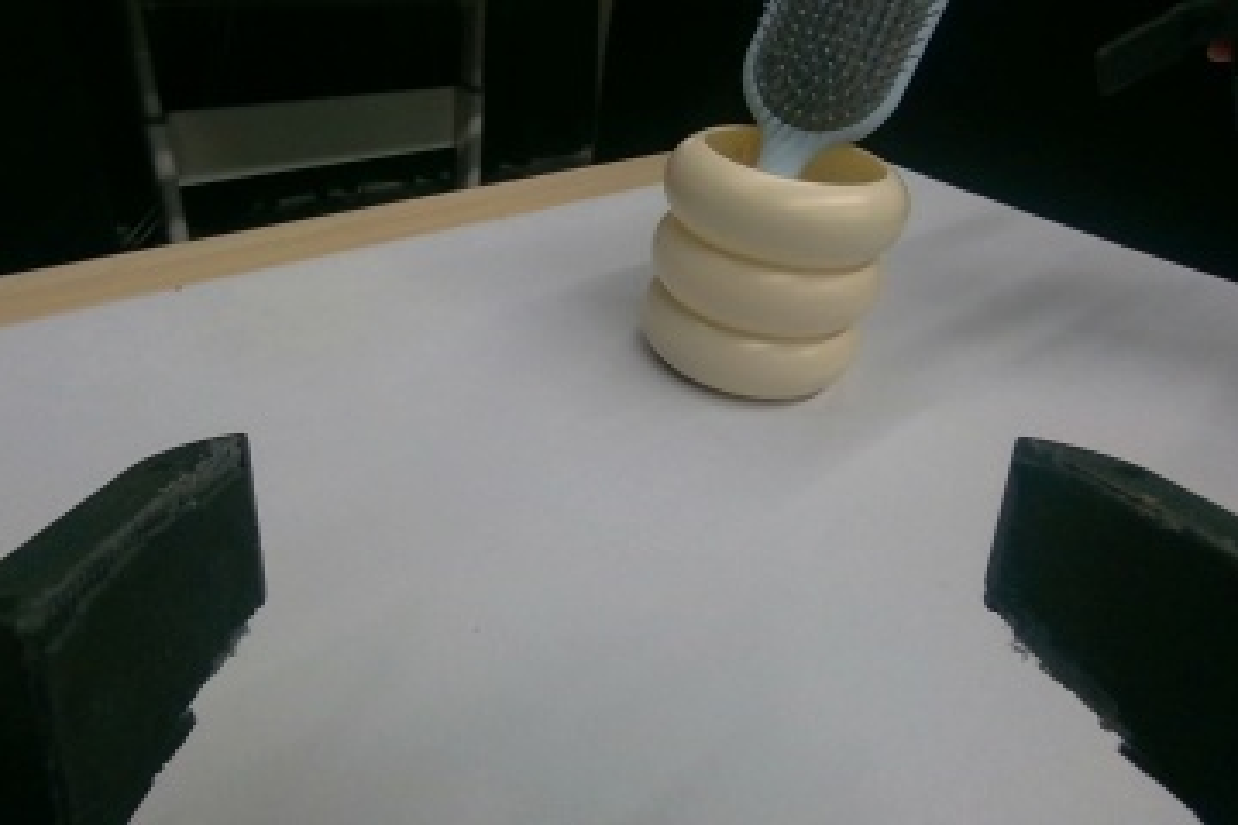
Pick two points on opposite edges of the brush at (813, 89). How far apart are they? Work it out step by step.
True span ≈ 6.6 cm
Edge pixels: (744, 89), (902, 89)
Span in the image = 902 - 744 = 158 px
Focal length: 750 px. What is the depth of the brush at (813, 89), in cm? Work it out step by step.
Depth = focal length × true span / span in the image = 750 × 6.6 / 158 = 31.3 cm
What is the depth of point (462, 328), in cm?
36.7
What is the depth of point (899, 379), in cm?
37.1
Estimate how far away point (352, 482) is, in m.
0.27
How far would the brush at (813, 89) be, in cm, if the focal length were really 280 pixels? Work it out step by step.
Depth = focal length × true span / span in the image = 280 × 6.6 / 158 = 11.7 cm
